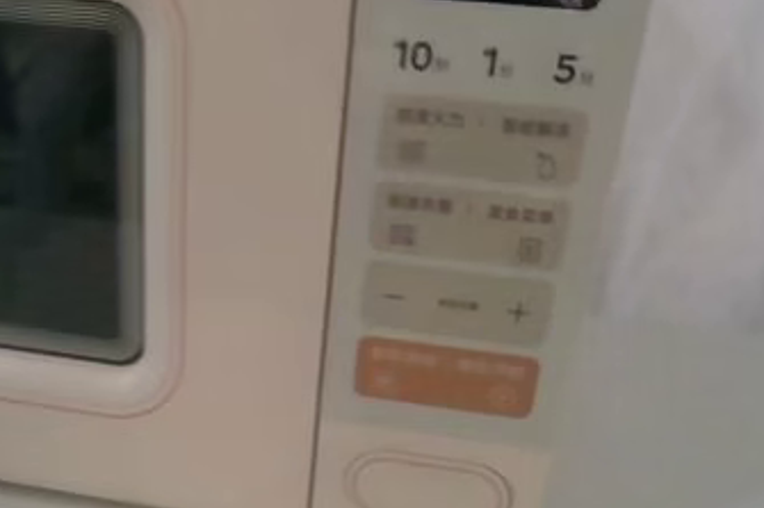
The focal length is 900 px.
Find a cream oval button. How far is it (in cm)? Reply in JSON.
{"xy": [393, 486], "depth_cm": 31.5}
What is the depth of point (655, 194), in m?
0.591
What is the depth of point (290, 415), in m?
0.311
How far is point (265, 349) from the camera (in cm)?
30.2
